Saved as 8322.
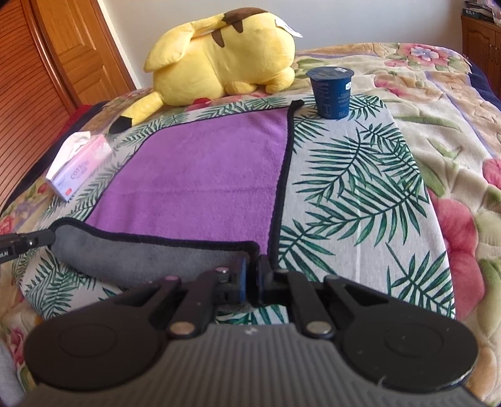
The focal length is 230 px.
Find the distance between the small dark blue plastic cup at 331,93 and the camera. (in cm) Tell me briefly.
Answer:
Roughly 27.2 centimetres from the viewpoint.
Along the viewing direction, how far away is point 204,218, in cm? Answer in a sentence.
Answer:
I'd estimate 22.5 centimetres.
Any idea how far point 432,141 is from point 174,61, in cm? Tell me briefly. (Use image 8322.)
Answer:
approx 53.9 centimetres
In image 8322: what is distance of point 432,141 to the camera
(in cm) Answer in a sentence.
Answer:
The camera is 25.4 centimetres from point 432,141.
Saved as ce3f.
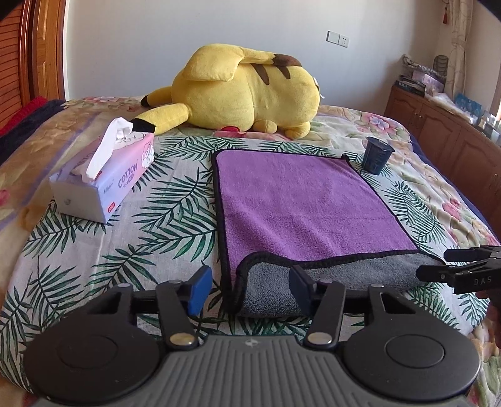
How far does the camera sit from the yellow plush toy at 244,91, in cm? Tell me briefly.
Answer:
49.0 centimetres or so.
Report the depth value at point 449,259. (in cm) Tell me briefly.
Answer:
Looks like 23.9 centimetres.
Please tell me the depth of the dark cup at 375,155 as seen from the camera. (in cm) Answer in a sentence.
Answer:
The depth is 42.5 centimetres.
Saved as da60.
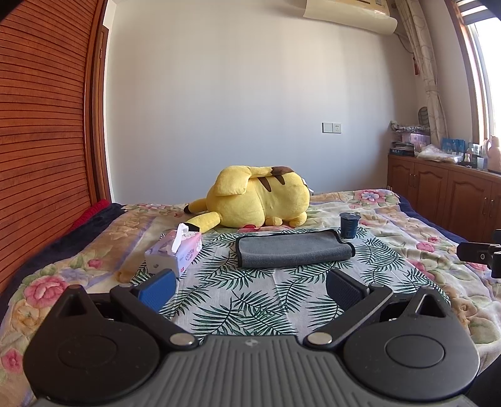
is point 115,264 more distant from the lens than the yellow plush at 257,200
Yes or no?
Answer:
No.
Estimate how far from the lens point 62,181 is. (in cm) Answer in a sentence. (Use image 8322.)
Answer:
The camera is 33.7 centimetres from point 62,181.
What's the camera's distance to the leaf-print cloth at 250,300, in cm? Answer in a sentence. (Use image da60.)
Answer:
It's roughly 41.2 centimetres from the lens.
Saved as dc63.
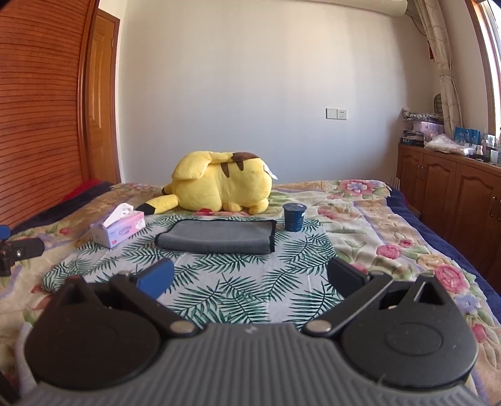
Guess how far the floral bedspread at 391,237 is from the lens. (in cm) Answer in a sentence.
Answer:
The depth is 60.7 centimetres.
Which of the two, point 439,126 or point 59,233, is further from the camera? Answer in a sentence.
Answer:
Point 439,126 is more distant.
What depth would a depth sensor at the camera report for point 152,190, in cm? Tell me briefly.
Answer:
108.5 centimetres.
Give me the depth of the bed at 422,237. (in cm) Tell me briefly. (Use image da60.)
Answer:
Close to 67.9 centimetres.
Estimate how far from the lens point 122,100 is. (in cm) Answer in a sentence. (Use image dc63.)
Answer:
That's 172.4 centimetres.
